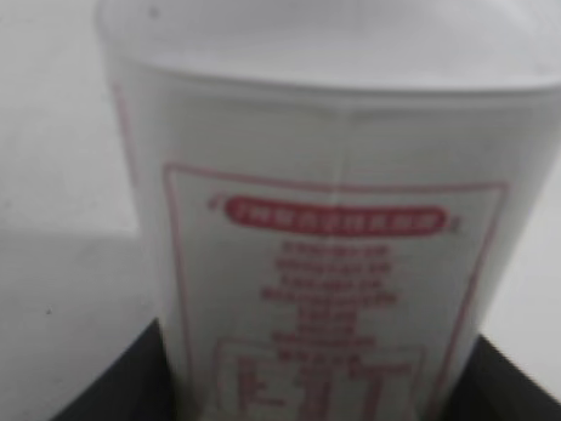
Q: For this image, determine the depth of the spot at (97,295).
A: Roughly 13.5 cm.
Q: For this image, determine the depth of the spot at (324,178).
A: Roughly 7.1 cm.
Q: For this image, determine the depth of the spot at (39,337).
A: Roughly 12.7 cm.
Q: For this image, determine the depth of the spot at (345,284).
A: Roughly 7.7 cm.
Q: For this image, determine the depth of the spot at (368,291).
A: Roughly 7.8 cm.
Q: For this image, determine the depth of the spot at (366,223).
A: Roughly 7.3 cm.
